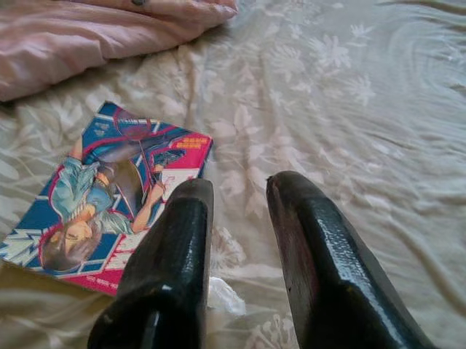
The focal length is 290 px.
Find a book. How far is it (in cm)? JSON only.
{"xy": [80, 232], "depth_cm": 29.0}
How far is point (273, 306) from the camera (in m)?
0.282
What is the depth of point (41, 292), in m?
0.267
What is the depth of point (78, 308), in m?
0.265
